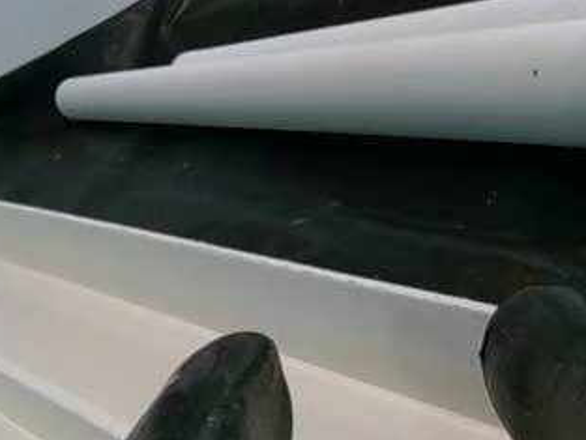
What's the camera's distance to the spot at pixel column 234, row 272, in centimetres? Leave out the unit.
18.6
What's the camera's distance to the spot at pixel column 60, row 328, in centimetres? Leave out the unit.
22.5
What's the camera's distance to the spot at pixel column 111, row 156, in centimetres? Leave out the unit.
35.3
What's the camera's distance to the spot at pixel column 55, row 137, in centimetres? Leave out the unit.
40.5
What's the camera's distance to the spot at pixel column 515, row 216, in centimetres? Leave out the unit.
18.9
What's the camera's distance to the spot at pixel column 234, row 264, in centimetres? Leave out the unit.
18.3
